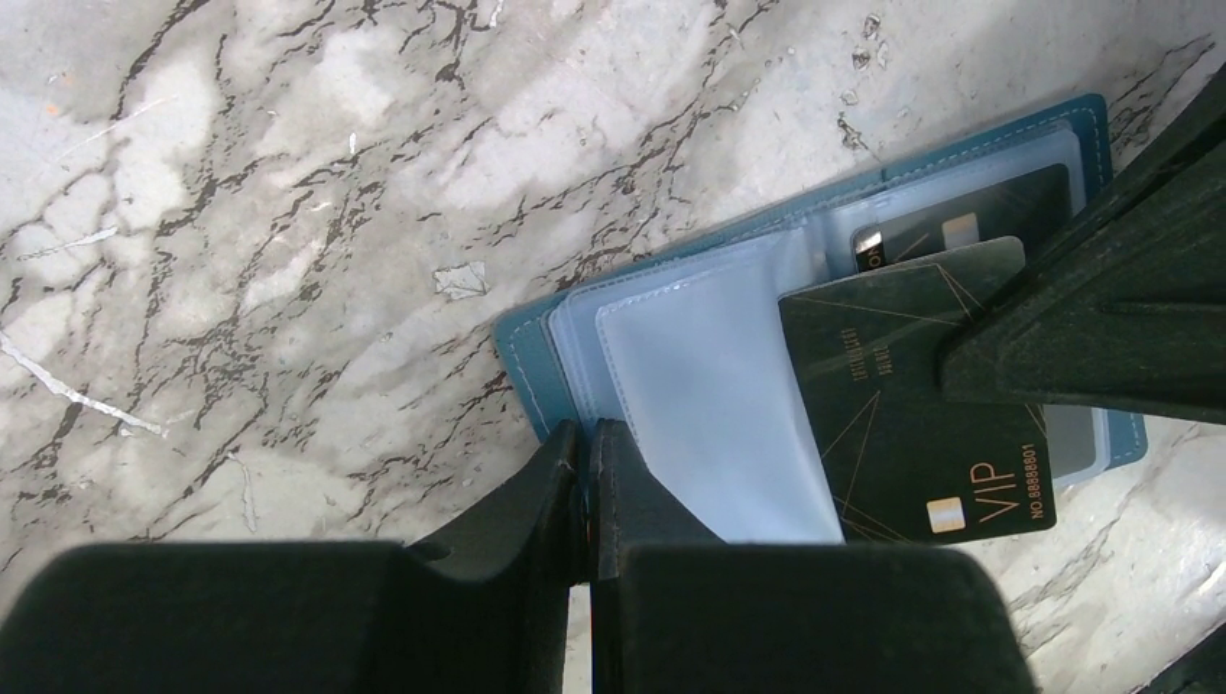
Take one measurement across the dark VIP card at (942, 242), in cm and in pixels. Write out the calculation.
Physical size ≈ 5.0 cm
Endpoints: (859, 270), (1069, 200)
Size in pixels = √((1069 - 859)² + (270 - 200)²) = 221 px
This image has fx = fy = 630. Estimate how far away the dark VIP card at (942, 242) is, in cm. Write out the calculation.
Depth = focal length × physical size / size in pixels = 630 × 5.0 / 221 = 14.3 cm
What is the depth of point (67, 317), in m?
0.12
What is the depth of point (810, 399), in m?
0.16
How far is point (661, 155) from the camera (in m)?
0.14
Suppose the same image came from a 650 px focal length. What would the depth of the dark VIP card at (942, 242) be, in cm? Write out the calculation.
Depth = focal length × physical size / size in pixels = 650 × 5.0 / 221 = 14.7 cm
